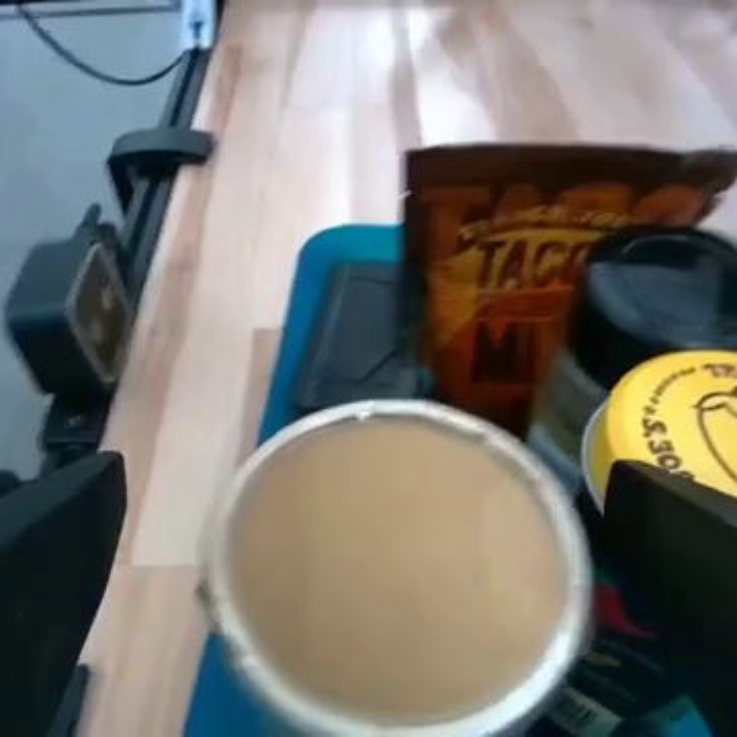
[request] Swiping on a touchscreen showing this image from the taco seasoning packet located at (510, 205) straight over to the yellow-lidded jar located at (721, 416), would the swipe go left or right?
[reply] Right.
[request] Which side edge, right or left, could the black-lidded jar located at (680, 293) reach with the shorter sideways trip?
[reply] Right.
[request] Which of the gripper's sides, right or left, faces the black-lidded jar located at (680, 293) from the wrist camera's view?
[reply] Right.
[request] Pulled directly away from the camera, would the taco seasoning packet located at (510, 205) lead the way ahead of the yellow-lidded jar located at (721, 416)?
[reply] Yes.
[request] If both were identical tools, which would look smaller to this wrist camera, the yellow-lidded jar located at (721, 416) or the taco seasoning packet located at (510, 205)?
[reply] The taco seasoning packet.
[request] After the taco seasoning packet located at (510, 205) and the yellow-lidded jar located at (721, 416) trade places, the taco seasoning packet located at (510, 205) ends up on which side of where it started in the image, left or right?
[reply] Right.
